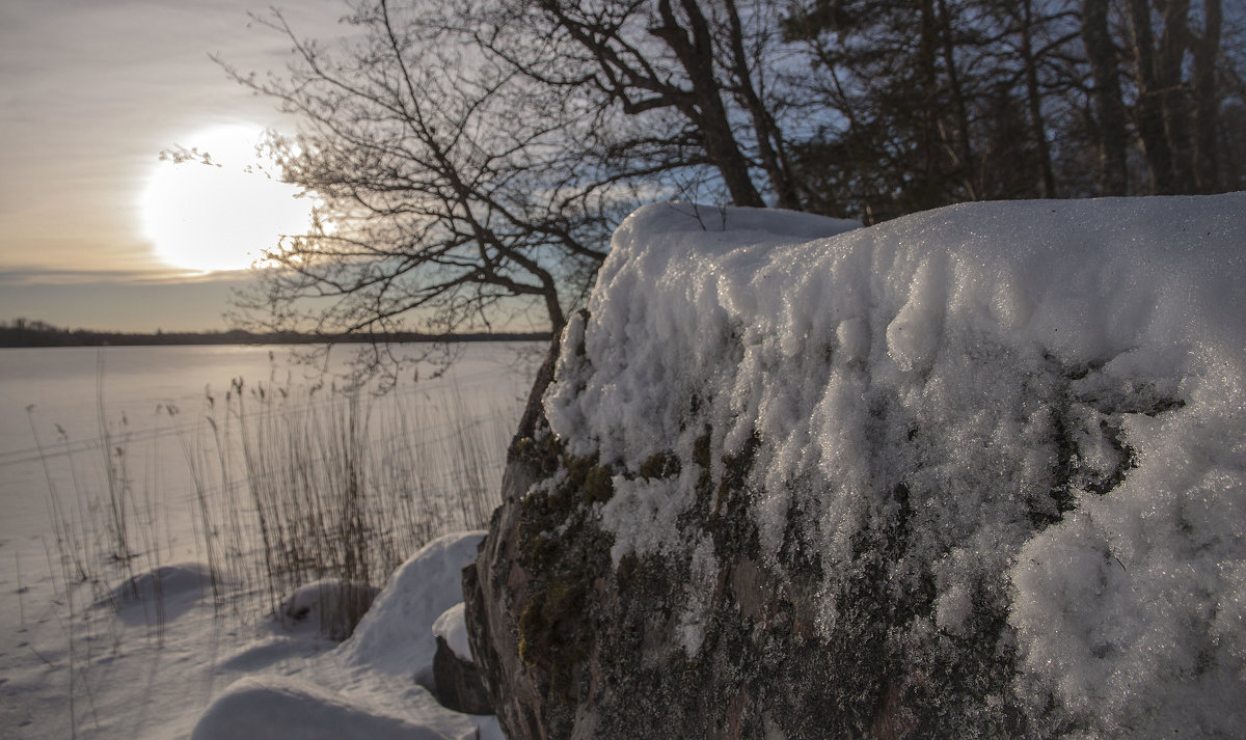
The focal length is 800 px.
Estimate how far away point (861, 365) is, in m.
1.585
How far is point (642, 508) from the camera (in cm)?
189.4
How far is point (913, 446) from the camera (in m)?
1.481
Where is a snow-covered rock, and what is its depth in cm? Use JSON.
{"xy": [457, 665], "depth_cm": 337.1}
